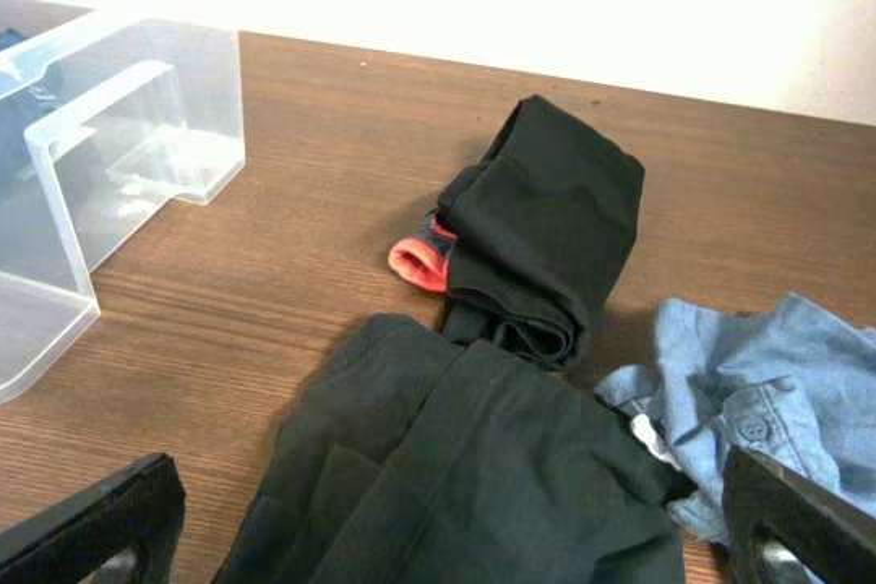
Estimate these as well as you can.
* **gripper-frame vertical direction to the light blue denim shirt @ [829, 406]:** down
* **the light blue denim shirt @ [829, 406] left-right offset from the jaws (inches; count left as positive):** -7
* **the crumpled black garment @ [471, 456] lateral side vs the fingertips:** right
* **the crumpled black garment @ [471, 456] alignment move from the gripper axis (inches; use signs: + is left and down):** -1, 3
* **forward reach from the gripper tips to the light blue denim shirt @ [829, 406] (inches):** 5
